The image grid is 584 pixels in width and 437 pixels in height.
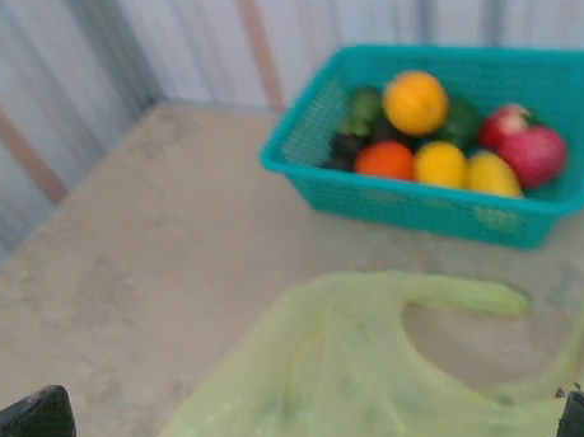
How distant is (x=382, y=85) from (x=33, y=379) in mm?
578

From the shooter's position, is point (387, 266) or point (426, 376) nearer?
point (426, 376)

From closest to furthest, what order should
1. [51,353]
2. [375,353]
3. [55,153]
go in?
[375,353] → [51,353] → [55,153]

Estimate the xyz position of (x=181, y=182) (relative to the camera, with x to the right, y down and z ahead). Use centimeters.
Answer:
(-16.1, -5.2, 74.5)

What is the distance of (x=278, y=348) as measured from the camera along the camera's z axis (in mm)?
512

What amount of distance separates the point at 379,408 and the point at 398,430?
0.086 feet

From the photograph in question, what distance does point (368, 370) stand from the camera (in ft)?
1.56

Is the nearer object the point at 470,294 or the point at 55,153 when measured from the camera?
the point at 470,294

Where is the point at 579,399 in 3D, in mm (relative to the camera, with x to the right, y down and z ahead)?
(49, 31, 81)

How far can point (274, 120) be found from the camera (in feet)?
2.60

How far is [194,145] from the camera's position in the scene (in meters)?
0.80

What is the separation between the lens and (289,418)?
0.46 metres

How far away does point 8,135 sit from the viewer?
806 millimetres

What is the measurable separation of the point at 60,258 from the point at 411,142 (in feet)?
1.63

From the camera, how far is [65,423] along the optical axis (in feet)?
0.30

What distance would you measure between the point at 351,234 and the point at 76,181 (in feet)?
1.87

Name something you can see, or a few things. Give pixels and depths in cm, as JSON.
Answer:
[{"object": "fruits", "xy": [443, 136], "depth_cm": 61.4}, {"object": "bag", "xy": [379, 433], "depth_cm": 43.4}, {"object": "basket", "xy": [443, 206], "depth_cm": 52.6}]

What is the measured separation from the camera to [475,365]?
1.488 feet
